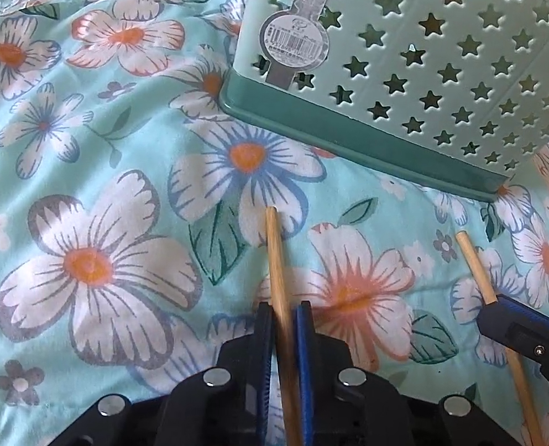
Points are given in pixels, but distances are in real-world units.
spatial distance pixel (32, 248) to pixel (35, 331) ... 30mm
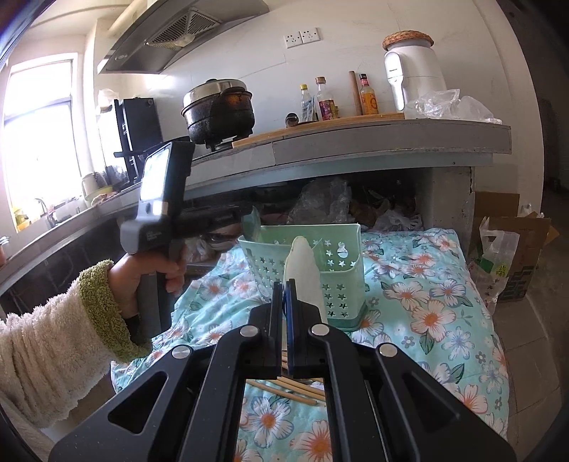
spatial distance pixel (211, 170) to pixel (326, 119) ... 506mm
